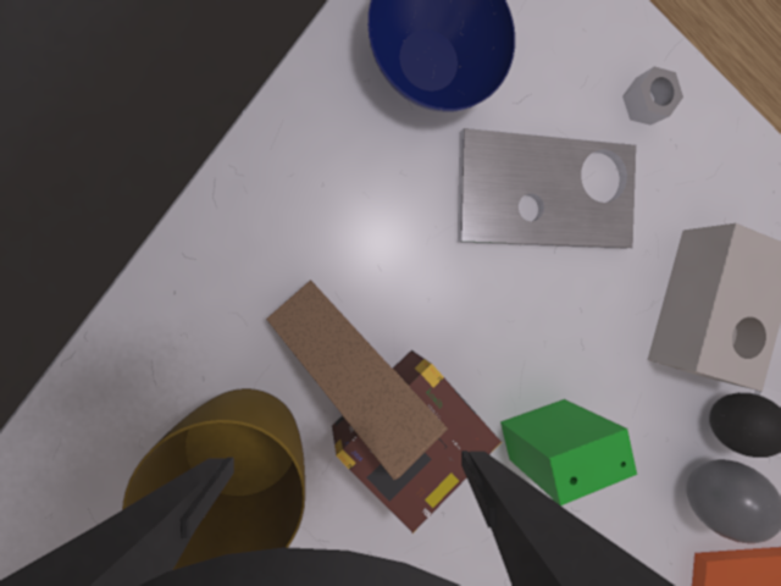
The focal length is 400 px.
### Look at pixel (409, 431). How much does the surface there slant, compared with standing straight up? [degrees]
Around 58 deg

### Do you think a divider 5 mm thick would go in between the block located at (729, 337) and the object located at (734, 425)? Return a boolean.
True

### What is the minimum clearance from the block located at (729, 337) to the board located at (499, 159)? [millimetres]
Around 54 mm

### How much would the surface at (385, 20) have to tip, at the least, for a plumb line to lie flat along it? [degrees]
Around 42 deg

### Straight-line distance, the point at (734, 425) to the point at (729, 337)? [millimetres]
Around 84 mm

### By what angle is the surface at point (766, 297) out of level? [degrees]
Around 0 deg

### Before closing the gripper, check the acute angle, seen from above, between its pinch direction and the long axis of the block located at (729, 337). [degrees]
Around 73 deg

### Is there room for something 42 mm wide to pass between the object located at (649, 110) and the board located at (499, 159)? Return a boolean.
False

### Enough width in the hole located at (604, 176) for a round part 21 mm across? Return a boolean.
True

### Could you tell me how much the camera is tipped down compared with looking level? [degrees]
Around 79 deg

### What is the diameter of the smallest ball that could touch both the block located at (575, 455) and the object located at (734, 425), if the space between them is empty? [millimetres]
Around 131 mm

